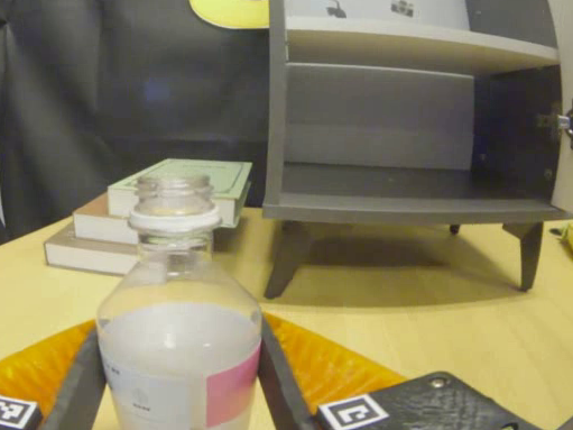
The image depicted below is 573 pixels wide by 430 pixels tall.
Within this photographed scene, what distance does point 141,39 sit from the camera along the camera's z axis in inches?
27.52

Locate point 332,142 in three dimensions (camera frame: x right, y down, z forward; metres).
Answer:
(0.084, -0.141, 0.619)

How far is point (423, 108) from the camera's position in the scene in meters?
0.60

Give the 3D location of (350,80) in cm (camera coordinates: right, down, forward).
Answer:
(12.3, -25.6, 58.0)

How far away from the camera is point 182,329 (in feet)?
0.35

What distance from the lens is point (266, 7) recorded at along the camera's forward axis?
2.198ft

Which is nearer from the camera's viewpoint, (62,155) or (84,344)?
(84,344)

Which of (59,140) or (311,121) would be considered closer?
(311,121)

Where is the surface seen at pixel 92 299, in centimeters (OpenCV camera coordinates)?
(-22.6, 12.8, 38.2)

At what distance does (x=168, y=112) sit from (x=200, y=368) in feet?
2.53

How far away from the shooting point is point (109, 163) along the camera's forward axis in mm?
826

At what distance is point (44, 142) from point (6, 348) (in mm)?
748

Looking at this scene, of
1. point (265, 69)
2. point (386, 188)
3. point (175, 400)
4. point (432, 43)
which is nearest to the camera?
point (175, 400)

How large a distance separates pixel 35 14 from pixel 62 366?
3.396 ft

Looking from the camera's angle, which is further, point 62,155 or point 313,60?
point 62,155

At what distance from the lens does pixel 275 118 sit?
35.1 centimetres

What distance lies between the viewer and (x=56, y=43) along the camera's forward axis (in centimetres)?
67.9

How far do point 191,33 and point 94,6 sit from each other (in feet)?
1.00

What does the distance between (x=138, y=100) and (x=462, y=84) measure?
0.72m

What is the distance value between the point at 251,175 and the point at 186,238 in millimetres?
697

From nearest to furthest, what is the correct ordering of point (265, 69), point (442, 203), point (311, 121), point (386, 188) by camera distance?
point (442, 203) → point (386, 188) → point (311, 121) → point (265, 69)

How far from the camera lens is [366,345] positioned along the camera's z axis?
0.37 meters

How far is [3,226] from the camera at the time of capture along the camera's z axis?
31.95 inches
